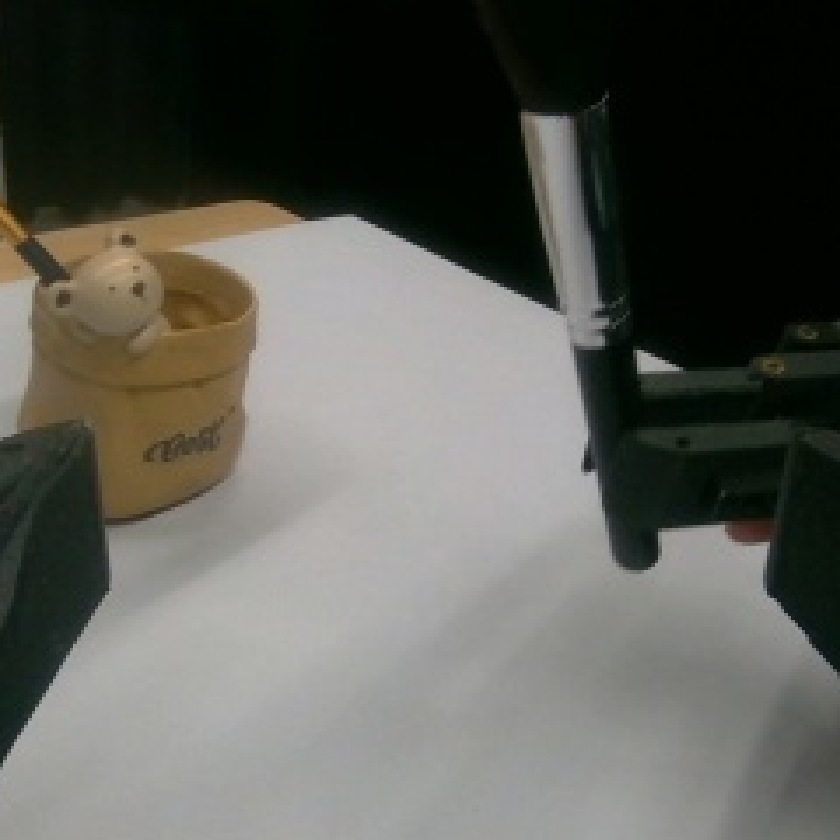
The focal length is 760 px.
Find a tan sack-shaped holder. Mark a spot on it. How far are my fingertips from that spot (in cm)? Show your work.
Where the fingertips would meet: at (434, 464), depth ≈ 11.2 cm
Tan sack-shaped holder: at (159, 407), depth ≈ 25.6 cm
Ahead = object depth − fingertip depth = 25.6 − 11.2 = 14.4 cm
Right of the fingertips ≈ -7.9 cm
Down from the fingertips ≈ -1.1 cm
Distance = √(ahead² + right² + down²) = √(14.4² + (-7.9)² + (-1.1)²) = 16.5 cm
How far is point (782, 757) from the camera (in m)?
0.251
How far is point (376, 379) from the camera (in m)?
0.402
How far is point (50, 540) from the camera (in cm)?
8.0
